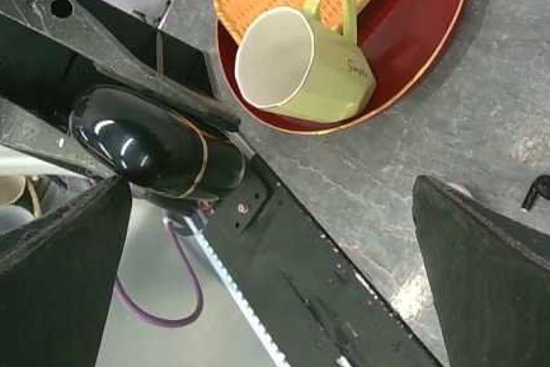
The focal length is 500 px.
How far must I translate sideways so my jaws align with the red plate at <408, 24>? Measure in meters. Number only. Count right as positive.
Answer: 0.122
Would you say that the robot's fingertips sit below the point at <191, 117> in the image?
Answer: yes
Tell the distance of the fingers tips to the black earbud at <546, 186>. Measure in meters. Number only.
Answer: 0.273
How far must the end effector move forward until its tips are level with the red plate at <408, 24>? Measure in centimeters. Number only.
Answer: 27.1
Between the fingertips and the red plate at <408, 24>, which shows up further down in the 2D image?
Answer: the fingertips
